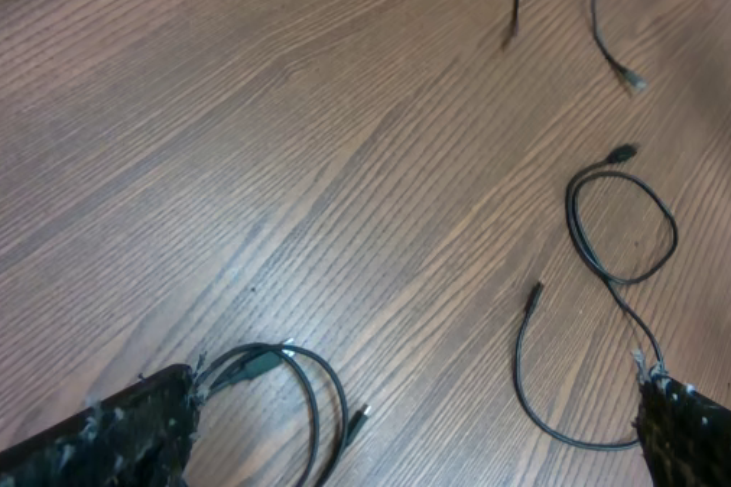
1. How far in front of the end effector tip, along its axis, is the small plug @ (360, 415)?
177 mm
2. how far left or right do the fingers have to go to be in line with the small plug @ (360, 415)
Left by 47 mm
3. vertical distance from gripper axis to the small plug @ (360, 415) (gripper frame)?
Down by 203 mm
